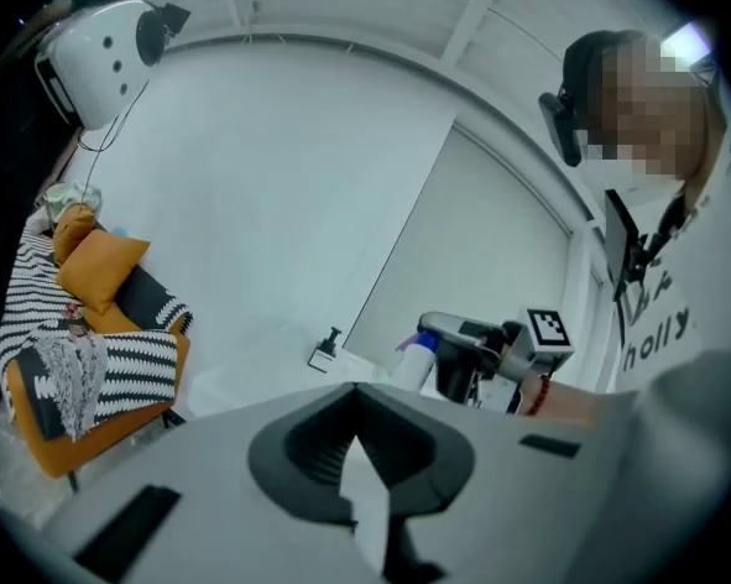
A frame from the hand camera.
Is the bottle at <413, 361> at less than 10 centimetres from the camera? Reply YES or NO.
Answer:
NO.
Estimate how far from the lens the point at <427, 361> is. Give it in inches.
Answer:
The depth is 9.1 inches.
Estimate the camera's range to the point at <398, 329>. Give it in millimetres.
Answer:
It's 901 millimetres away.
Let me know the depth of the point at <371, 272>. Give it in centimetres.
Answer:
I'd say 74.1 centimetres.
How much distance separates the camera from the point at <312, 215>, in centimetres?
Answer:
It's roughly 67.5 centimetres from the lens.
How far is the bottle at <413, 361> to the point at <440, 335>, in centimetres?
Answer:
Somewhere around 4.9 centimetres.
